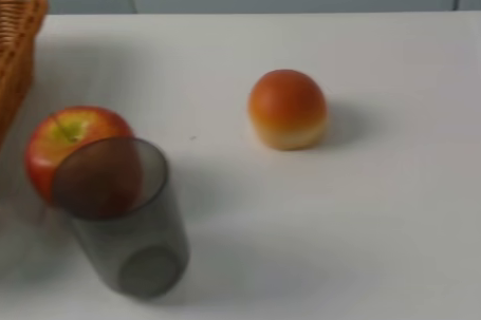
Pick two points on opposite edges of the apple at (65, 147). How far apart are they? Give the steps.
Actual span: about 7.1 cm
Opposite edges: (30, 177), (109, 110)
Apparent span = sqrt((109 - 30)^2 + (177 - 110)^2) = 104 px
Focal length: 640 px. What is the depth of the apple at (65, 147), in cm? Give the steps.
Distance from the camera = focal length * actual span / apparent span = 640 * 7.1 / 104 = 43.7 cm
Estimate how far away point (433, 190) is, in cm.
49.8
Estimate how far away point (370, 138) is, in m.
0.538
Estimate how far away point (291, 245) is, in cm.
46.2
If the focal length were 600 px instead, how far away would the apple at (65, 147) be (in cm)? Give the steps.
Distance from the camera = focal length * actual span / apparent span = 600 * 7.1 / 104 = 41.0 cm
